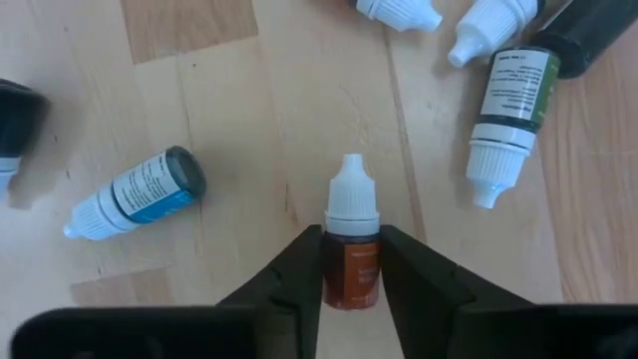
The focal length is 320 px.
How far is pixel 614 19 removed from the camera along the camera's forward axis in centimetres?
9.1

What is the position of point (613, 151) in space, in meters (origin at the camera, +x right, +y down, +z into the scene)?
(0.101, -0.010, 0.110)

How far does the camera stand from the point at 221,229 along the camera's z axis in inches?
4.62

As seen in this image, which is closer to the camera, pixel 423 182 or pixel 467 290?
pixel 467 290

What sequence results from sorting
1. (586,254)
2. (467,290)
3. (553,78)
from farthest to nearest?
(586,254)
(553,78)
(467,290)

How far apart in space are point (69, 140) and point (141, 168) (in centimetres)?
4.0

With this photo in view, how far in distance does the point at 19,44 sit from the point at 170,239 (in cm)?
8.9

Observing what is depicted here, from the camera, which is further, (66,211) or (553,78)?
(66,211)

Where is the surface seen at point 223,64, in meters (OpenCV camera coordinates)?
(-0.034, -0.041, 0.114)

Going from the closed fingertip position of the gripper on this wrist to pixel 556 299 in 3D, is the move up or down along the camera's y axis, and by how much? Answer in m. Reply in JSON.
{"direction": "down", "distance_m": 0.024}

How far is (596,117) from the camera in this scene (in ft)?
0.360

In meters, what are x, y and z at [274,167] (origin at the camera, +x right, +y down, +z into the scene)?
(-0.016, -0.005, 0.115)

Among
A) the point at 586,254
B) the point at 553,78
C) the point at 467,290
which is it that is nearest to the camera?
the point at 467,290

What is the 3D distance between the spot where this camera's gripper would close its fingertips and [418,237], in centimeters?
2.5

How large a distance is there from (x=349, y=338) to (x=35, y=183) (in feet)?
0.424

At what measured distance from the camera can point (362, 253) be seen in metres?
0.096

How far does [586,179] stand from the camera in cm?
11.1

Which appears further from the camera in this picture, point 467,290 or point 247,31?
point 247,31

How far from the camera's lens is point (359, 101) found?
0.113 m

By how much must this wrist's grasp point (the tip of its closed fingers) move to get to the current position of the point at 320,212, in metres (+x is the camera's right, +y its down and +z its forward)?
(-0.010, -0.007, 0.006)

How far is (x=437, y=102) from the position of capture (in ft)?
0.366

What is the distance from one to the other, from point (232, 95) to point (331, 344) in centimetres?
9.7

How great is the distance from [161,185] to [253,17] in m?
0.065

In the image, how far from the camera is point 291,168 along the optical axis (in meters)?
0.115

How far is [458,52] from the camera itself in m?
0.099

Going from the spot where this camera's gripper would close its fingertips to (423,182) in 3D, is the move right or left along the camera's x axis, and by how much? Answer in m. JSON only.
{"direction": "right", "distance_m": 0.026}
